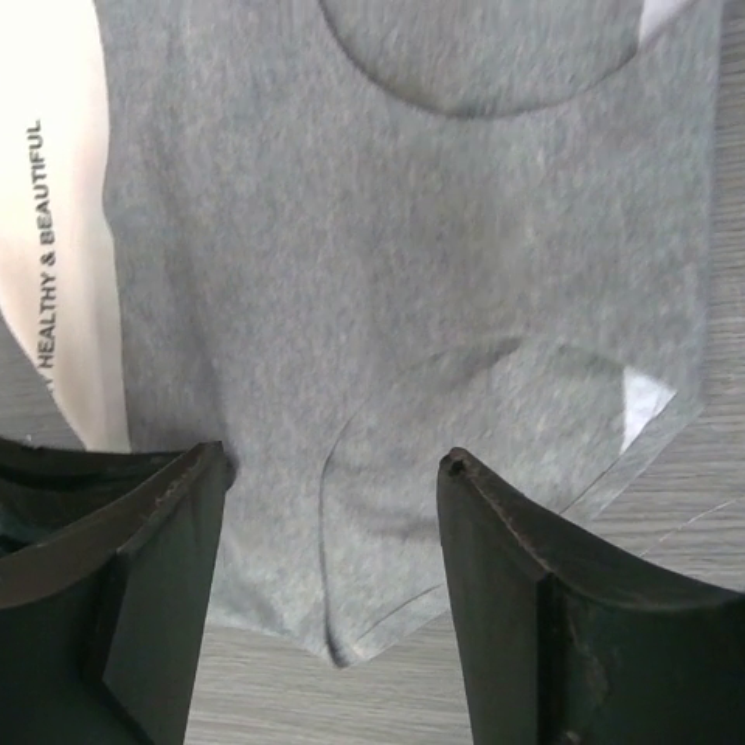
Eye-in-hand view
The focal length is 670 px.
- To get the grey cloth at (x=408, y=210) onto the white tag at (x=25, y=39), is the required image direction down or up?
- Up.
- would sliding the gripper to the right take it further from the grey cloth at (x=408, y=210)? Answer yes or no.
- No.
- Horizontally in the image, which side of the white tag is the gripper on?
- Right.
